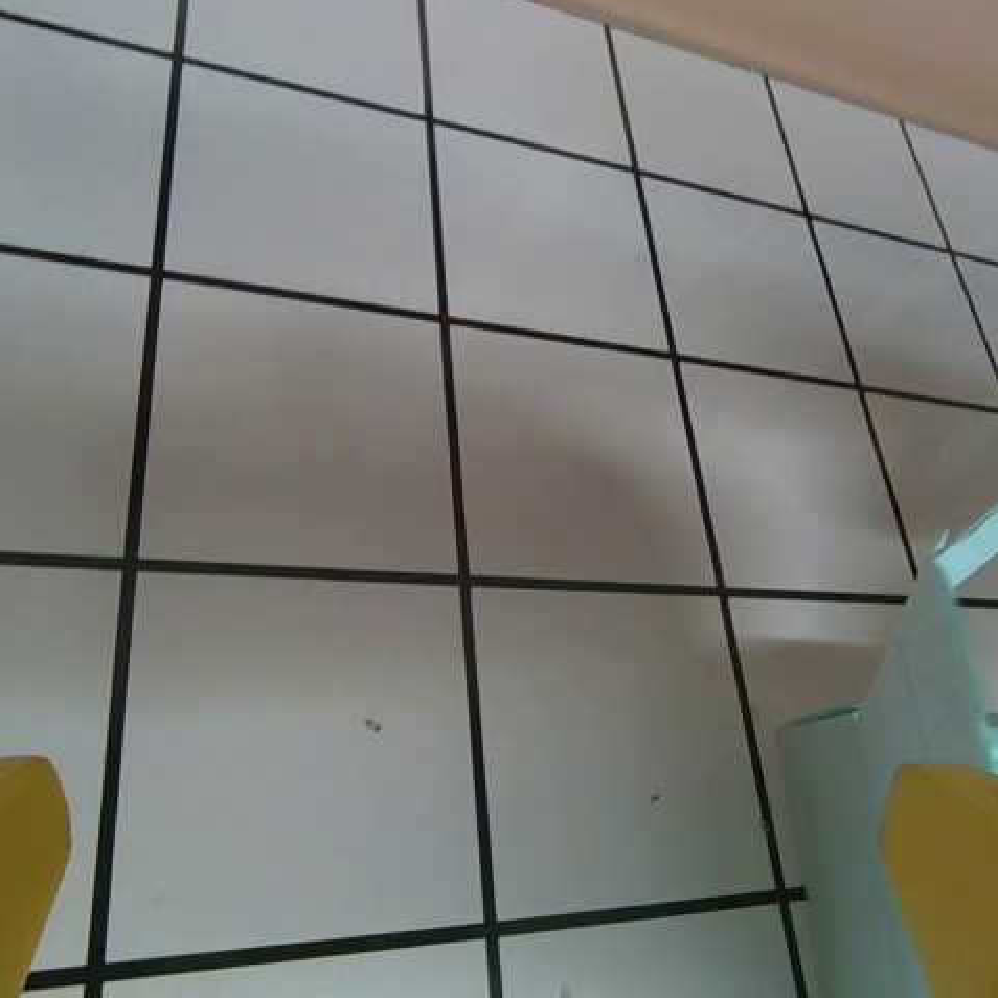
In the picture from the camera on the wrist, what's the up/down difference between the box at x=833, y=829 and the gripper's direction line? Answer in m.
down by 0.134 metres
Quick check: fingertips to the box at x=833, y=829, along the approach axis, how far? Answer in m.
0.116 metres
